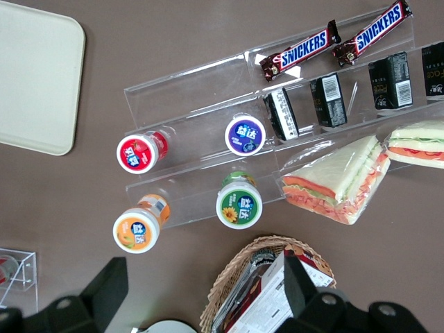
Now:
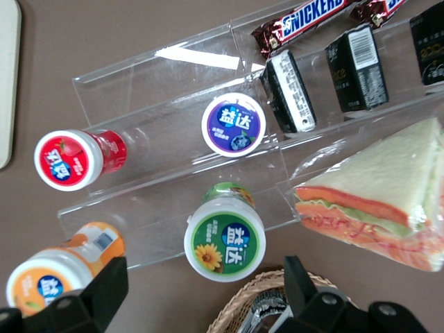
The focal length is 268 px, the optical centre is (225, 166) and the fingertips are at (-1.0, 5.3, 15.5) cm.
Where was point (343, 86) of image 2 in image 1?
[319, 109]
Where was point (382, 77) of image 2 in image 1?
[343, 107]
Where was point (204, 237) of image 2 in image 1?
[228, 203]
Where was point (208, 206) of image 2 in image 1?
[230, 186]
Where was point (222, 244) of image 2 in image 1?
[237, 207]
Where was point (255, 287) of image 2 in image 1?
[253, 246]
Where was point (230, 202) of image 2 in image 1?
[242, 184]
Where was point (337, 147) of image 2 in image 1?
[312, 151]
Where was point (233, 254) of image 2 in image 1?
[243, 213]
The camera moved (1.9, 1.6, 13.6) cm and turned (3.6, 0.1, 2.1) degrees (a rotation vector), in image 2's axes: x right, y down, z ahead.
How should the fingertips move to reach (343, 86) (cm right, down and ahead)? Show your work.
Same point in image 1: (319, 109)
Lens distortion: small
Corrected for the turn = (319, 109) rotated by (-3.6, -0.1, -2.1) degrees = (316, 123)
Parallax in y = 123 - 86 = 37 px
Pixels from centre = 123 - 166 = -43 px
Depth = (focal length * move down - pixels from centre * move ahead) / parallax = (268 * 1.6 - (-43) * 13.6) / 37 = (428.8 - (-584.8)) / 37 = 1013.6 / 37 = 27.4 cm
Right of the camera: about 12.2 cm
Down from the camera: about -8.3 cm
Offset = (right, down, depth) - fingertips = (12.2, -8.3, 27.4) - (-1.0, 5.3, 15.5) = (13.2, -13.6, 11.9) cm
Between the fingers? no
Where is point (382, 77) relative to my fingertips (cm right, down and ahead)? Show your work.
Same point in image 1: (343, 107)
Lens distortion: small
Corrected for the turn = (343, 107) rotated by (-3.6, -0.1, -2.1) degrees = (339, 120)
Parallax in x = 339 - 382 = -43 px
Pixels from centre = 339 - 225 = 114 px
Depth = (focal length * move right - pixels from centre * move ahead) / parallax = (268 * 1.9 - 114 * 13.6) / (-43) = (509.2 - 1550.4) / (-43) = -1041.2 / (-43) = 24.2 cm
Right of the camera: about 14.4 cm
Down from the camera: about -8.2 cm
Offset = (right, down, depth) - fingertips = (14.4, -8.2, 24.2) - (-1.0, 5.3, 15.5) = (15.4, -13.5, 8.7) cm
Between the fingers? no
